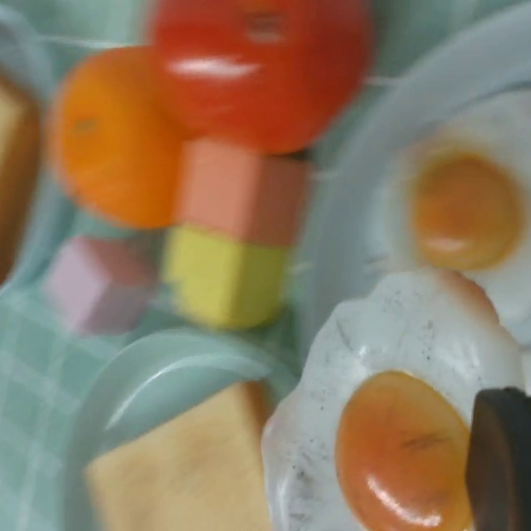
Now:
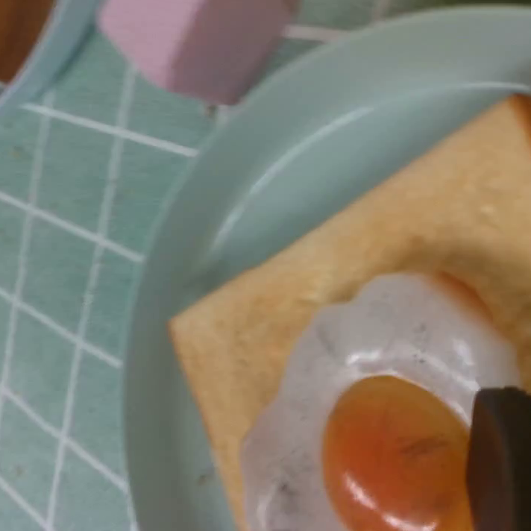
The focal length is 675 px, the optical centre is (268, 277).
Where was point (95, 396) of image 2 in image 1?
[39, 500]
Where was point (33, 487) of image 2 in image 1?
out of view
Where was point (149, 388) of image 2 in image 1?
[69, 503]
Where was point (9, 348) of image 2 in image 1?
out of view
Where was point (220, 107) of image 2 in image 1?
[118, 338]
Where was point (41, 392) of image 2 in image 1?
[3, 493]
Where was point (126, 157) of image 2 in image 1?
[66, 350]
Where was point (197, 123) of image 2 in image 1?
[107, 340]
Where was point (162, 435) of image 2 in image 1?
out of view
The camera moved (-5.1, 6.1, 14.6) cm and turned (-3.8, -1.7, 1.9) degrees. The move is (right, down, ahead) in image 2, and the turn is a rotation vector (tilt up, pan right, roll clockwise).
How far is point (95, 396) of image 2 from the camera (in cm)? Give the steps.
In image 1: (39, 500)
Lens distortion: small
Without the rotation = (39, 500) rotated by (3.8, 1.7, -1.9) degrees = (72, 456)
Shift in y = 456 - 396 = 60 px
Pixels from centre = 456 - 277 = 179 px
Depth = (focal length × move down - pixels from centre × move ahead) / shift = (675 × 6.1 - 179 × 14.6) / 60 = (4117.5 - 2613.4) / 60 = 1504.1 / 60 = 25.1 cm
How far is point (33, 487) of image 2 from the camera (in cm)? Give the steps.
In image 1: out of view, so can't triangulate
Depth by eye ≈ 28.7 cm
